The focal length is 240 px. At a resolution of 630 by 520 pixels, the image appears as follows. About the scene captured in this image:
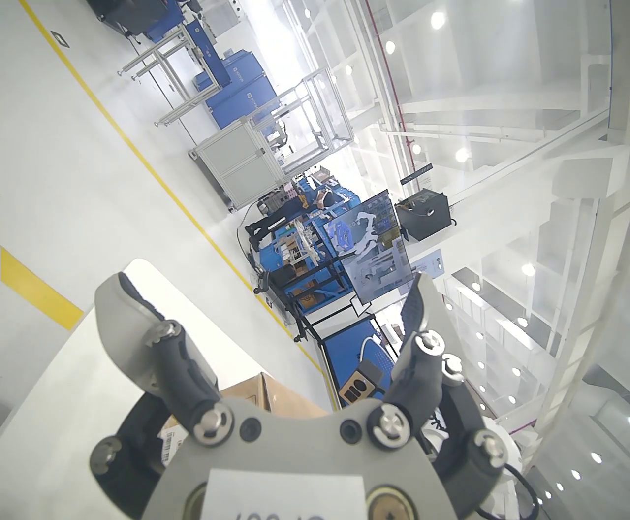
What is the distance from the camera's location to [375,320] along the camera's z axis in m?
3.907

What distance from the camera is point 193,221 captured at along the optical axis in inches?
83.97

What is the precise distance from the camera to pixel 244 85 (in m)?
5.725

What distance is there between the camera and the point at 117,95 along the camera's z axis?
75.24 inches

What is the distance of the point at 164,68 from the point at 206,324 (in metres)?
3.045

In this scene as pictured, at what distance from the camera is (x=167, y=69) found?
230.2 cm

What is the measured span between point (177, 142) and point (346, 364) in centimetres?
378.4

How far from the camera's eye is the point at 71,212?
101.0 centimetres

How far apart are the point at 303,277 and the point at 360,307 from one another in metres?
1.215

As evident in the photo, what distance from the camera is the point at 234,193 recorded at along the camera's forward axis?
3.195 m

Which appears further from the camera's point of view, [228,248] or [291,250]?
[291,250]

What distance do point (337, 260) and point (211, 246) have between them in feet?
4.977

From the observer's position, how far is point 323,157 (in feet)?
10.805

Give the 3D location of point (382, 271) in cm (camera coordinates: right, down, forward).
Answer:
(101.5, 8.5, 292.3)

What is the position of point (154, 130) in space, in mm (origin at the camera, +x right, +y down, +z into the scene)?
(-1474, -1348, 2292)

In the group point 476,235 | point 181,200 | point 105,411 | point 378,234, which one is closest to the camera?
point 105,411

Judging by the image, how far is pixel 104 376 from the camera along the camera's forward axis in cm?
27.6

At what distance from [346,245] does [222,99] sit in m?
5.590

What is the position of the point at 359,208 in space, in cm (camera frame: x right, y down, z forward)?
(62.4, -59.5, 248.8)

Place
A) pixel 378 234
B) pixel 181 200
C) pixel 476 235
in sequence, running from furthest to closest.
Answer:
pixel 476 235
pixel 378 234
pixel 181 200

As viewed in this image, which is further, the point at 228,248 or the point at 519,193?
the point at 519,193

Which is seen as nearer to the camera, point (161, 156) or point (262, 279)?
point (161, 156)

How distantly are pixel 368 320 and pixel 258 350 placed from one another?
241.7 cm
